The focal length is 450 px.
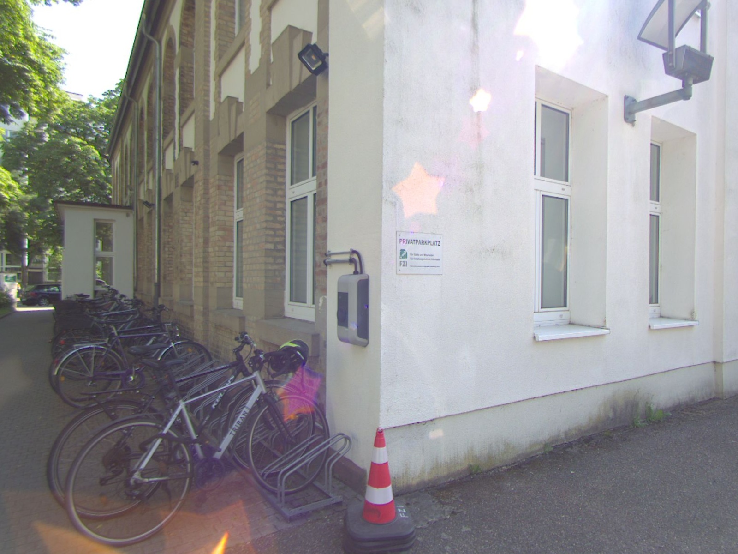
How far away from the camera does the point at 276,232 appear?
210 inches

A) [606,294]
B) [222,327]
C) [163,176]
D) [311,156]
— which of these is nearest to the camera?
[311,156]

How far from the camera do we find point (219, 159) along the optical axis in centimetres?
706

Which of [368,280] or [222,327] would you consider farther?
[222,327]

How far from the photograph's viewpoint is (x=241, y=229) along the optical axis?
571 centimetres

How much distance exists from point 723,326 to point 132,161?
646 inches

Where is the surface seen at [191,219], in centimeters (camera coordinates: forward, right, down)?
(773, -300, -92)

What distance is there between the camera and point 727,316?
19.9ft

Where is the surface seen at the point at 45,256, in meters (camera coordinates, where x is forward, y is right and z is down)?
(53.16, -37.21, -2.28)

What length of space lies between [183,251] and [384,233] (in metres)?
7.55

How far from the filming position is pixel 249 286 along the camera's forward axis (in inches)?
217

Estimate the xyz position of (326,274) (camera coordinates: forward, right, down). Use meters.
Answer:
(3.58, -0.33, -0.02)

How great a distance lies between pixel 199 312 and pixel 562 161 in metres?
5.68

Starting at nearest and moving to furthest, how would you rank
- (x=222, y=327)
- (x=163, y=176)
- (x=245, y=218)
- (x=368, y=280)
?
(x=368, y=280)
(x=245, y=218)
(x=222, y=327)
(x=163, y=176)

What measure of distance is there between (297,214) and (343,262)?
229 centimetres

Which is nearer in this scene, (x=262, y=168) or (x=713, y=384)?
(x=262, y=168)

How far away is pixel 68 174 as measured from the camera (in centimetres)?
3250

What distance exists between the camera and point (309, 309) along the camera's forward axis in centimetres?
420

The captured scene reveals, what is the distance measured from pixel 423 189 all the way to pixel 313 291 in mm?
1404

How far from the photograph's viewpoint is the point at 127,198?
58.4ft

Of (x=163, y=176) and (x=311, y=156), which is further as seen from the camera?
(x=163, y=176)

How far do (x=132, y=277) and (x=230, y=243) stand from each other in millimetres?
10144

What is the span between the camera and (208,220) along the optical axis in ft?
23.5
